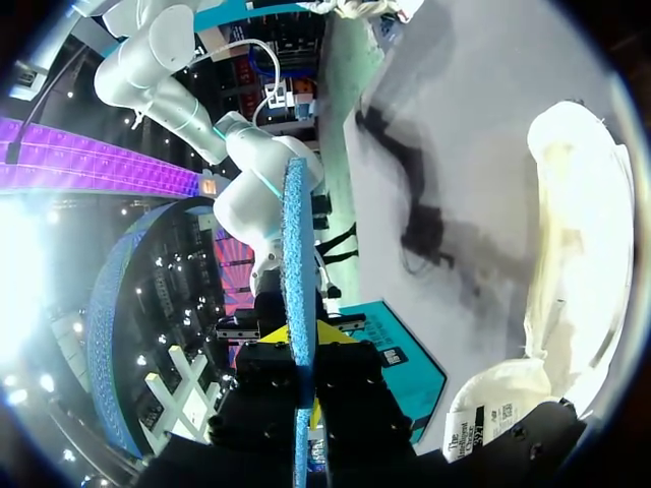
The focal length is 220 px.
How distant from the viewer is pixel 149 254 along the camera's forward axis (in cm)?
393.1

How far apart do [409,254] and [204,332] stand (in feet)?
23.031

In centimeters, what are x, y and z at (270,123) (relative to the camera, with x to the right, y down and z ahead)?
(-141.0, -351.3, 550.4)

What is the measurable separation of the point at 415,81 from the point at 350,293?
14.377 feet

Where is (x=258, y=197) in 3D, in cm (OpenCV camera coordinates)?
(-8.4, -6.5, 29.3)

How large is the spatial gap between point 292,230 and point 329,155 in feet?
16.544

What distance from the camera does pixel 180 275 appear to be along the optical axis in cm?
509.3

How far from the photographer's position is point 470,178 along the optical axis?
0.216 m

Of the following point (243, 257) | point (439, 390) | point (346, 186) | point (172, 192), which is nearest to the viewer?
point (439, 390)

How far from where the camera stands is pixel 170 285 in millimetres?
4624

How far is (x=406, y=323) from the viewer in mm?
467

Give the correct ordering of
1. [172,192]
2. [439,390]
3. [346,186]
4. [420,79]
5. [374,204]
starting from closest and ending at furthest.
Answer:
[420,79]
[439,390]
[374,204]
[346,186]
[172,192]

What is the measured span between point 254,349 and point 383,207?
1.687 feet

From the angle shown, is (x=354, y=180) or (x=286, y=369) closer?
(x=286, y=369)

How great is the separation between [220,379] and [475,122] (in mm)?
7908

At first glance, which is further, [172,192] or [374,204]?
[172,192]

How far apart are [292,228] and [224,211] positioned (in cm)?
26.3

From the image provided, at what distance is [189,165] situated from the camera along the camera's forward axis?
5.646 meters

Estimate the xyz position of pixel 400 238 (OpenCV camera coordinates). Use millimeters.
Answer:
(186, -12, 466)

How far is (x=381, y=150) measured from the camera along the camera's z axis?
0.475m

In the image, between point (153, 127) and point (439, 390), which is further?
point (153, 127)

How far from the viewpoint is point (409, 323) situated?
1.479ft

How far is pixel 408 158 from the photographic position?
14.28 inches
